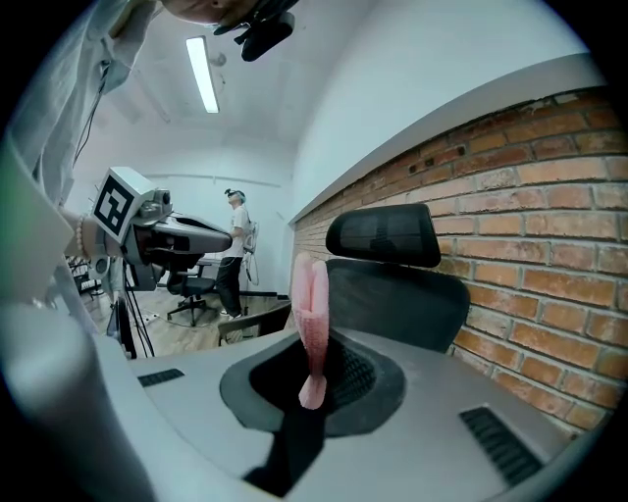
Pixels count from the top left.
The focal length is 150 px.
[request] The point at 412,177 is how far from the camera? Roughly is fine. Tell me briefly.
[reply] The point at 412,177 lies at roughly 47 centimetres from the camera.
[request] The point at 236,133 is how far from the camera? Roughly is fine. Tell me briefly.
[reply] The point at 236,133 lies at roughly 247 centimetres from the camera.
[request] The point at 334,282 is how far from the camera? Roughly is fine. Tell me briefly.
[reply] The point at 334,282 lies at roughly 61 centimetres from the camera.
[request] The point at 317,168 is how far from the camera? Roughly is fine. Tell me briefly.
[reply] The point at 317,168 lies at roughly 121 centimetres from the camera.
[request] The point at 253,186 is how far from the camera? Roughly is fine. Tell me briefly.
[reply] The point at 253,186 lies at roughly 269 centimetres from the camera.
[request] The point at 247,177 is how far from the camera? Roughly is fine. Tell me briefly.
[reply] The point at 247,177 lies at roughly 264 centimetres from the camera.
